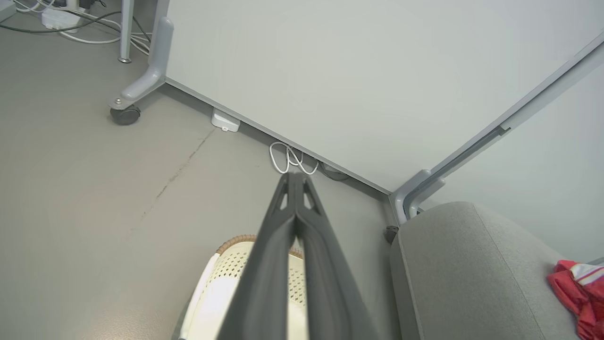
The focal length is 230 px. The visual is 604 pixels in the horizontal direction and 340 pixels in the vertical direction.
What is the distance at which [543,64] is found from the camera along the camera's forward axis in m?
0.567

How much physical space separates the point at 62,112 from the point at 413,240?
95.2cm

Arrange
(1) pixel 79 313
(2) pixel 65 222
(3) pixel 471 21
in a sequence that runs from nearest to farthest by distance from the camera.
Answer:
(1) pixel 79 313
(2) pixel 65 222
(3) pixel 471 21

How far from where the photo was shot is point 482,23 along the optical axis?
1.729 ft

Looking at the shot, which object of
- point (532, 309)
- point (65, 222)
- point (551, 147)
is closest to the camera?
point (532, 309)

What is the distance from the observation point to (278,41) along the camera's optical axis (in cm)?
59.9

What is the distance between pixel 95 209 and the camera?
44.0cm

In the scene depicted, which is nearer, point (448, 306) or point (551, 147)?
point (448, 306)

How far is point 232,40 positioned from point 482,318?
823 millimetres

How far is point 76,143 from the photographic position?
1.646 ft

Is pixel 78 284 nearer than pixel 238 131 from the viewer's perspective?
Yes

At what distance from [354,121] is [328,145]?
124 millimetres

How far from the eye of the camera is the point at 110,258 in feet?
1.322

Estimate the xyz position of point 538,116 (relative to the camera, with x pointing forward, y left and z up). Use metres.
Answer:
(0.651, -0.704, 0.138)

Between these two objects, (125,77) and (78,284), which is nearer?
(78,284)

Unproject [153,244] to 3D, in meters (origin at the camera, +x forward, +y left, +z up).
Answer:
(0.454, 0.298, -0.164)

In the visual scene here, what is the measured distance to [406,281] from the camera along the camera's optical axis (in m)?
0.585

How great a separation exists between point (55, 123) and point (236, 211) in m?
0.463

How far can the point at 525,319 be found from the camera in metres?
0.359

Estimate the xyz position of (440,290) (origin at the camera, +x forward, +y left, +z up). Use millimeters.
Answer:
(493, -303, -280)

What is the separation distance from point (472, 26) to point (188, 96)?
0.851 m

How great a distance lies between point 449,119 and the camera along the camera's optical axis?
2.272 feet

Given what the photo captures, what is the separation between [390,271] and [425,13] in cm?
73.2
